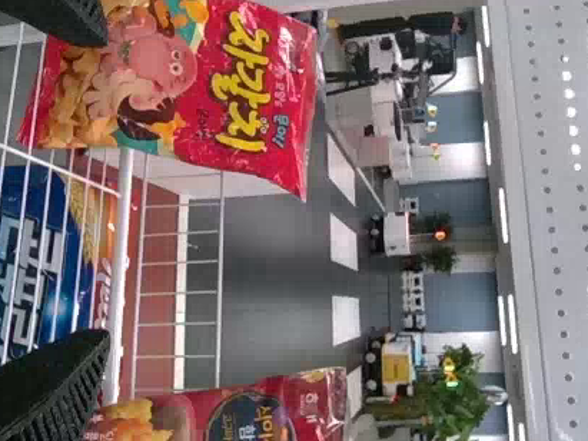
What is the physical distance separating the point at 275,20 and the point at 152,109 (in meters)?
0.16

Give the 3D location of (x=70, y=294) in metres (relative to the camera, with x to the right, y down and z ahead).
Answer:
(-0.193, 0.064, 0.508)

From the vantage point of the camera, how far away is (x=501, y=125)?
0.45 metres

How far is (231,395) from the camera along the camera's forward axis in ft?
1.47

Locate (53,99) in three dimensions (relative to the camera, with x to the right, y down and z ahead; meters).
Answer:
(-0.180, -0.091, 0.430)

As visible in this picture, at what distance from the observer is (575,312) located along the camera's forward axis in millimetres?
418

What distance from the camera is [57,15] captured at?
12.8 cm

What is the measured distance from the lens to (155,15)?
0.45 m

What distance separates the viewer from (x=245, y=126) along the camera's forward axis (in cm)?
48.3

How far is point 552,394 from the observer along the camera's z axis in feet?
1.35

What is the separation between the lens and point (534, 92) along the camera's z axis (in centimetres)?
45.3

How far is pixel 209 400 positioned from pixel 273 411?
5.0 cm

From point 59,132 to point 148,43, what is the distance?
9.6cm

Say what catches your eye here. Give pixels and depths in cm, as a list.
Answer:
- red bag (176,82): 45.3 cm

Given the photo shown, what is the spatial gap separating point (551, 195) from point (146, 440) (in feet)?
1.16
